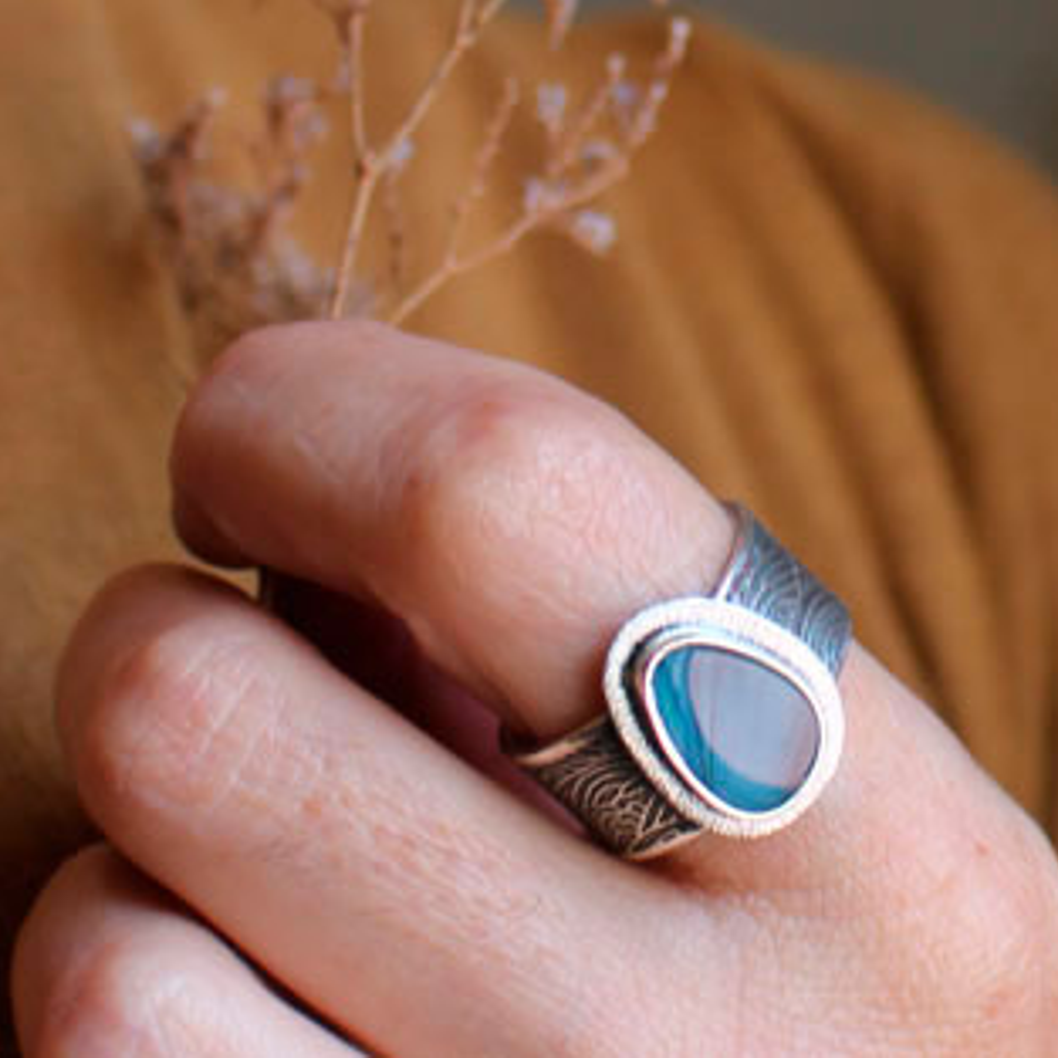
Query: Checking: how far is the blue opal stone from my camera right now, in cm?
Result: Roughly 21.6 centimetres.
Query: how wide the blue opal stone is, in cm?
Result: 0.8 centimetres or so.
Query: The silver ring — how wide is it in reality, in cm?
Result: Around 2.1 centimetres across.
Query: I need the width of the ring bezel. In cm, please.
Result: The ring bezel: about 1.3 centimetres.
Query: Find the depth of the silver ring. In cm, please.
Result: 21.6 centimetres or so.
